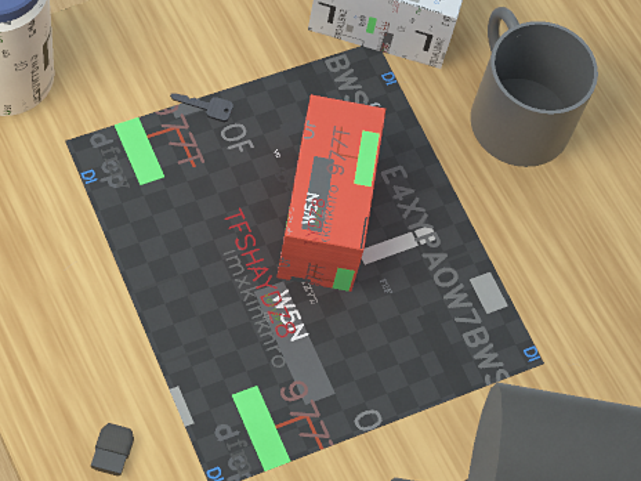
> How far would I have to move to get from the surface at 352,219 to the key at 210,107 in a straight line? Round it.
about 0.2 meters
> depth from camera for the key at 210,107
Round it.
about 1.4 meters
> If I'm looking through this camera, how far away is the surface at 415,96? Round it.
about 1.4 meters
